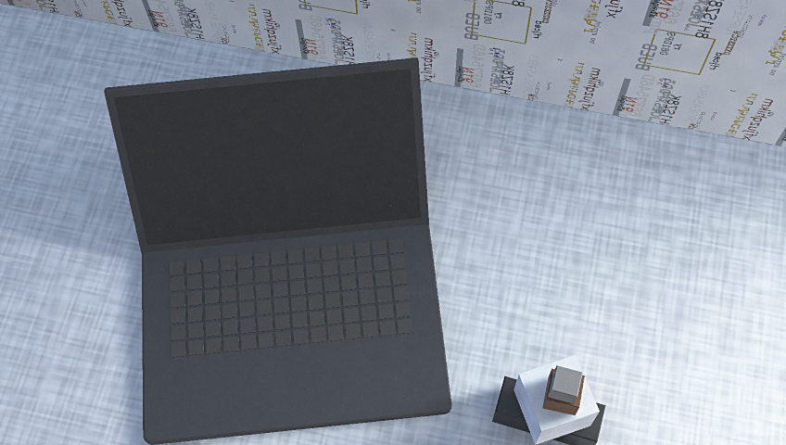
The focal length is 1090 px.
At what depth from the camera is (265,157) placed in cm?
117.4

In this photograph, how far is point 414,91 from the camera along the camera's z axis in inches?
45.17

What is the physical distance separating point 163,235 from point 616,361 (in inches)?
20.43

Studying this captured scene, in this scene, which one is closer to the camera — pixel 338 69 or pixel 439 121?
pixel 338 69

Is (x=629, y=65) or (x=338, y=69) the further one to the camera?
(x=629, y=65)

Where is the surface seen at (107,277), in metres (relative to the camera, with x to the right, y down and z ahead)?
(-0.322, 0.062, 1.228)

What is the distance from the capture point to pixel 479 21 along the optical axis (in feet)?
4.375

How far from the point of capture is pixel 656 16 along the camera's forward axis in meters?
1.246

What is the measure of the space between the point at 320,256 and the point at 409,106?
0.200 meters

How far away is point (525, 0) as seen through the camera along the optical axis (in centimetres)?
127.4

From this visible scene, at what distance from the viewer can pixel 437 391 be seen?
115.5cm

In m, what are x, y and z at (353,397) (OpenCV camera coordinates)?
(-0.042, 0.186, 1.154)

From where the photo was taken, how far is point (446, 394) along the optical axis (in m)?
1.153

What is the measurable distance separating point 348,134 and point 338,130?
1.1 cm

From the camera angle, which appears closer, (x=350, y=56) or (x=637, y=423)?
(x=637, y=423)

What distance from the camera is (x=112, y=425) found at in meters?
1.158

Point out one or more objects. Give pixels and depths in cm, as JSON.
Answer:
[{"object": "cube", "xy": [565, 384], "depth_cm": 100.3}]

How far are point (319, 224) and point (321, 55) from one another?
13.84 inches
